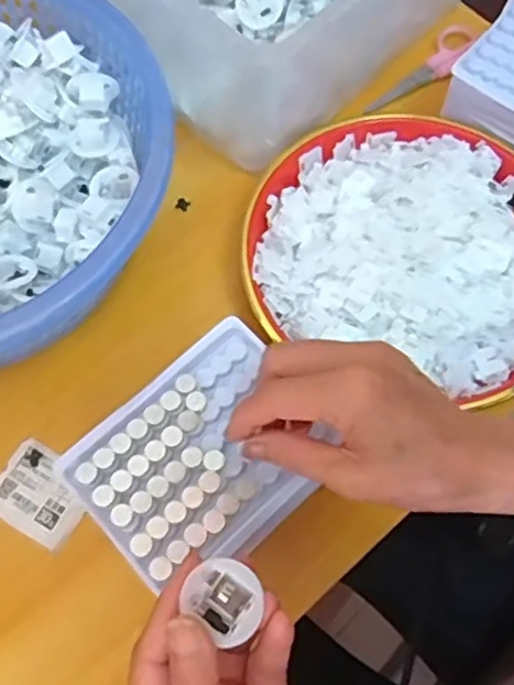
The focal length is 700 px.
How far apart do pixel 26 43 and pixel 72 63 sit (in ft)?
0.121

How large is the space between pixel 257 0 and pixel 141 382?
0.278 m

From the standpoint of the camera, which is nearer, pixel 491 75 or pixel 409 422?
pixel 409 422

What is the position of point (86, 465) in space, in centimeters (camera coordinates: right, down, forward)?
(-8.8, 6.3, 35.9)

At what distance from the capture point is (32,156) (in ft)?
1.487

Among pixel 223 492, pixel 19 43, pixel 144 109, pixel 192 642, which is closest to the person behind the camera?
pixel 192 642

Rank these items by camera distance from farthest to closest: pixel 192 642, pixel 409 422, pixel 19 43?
pixel 19 43 > pixel 409 422 > pixel 192 642

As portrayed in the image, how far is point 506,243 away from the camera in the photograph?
17.68 inches

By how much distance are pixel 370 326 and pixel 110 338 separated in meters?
0.172

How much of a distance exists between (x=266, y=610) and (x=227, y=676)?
0.139ft

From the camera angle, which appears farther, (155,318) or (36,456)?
(155,318)

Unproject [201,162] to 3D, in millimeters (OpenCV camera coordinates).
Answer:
(-40, -132, 518)

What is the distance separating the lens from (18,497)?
1.369 feet

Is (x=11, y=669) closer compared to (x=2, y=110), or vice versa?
(x=11, y=669)

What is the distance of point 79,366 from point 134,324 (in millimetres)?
46

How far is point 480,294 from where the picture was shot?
446 millimetres

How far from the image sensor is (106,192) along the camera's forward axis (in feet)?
1.481

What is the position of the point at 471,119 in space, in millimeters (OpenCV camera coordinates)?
(151, -156, 498)

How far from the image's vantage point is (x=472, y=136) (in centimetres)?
50.1

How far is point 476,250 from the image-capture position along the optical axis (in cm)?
44.9

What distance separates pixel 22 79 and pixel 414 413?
12.74 inches

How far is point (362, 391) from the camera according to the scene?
297 mm

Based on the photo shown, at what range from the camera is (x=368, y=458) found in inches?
12.00
